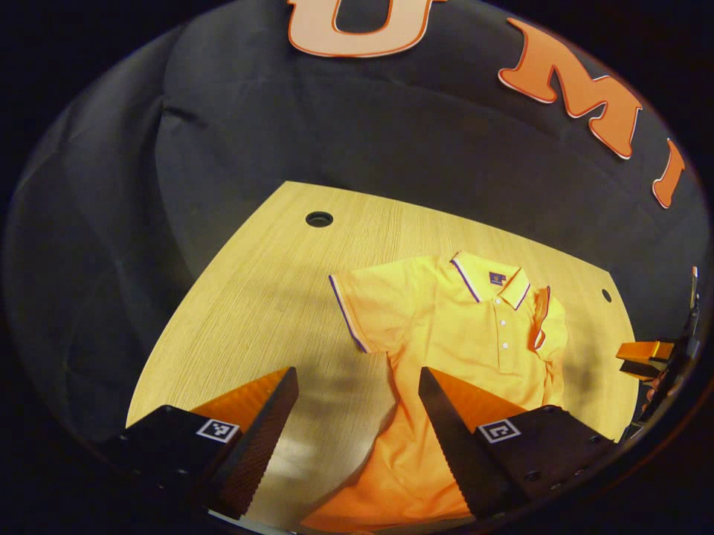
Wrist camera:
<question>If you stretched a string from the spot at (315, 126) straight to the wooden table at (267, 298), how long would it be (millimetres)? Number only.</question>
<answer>376</answer>
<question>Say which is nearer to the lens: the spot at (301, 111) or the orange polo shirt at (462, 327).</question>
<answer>orange polo shirt at (462, 327)</answer>
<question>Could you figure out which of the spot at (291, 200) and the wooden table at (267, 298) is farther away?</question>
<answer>spot at (291, 200)</answer>
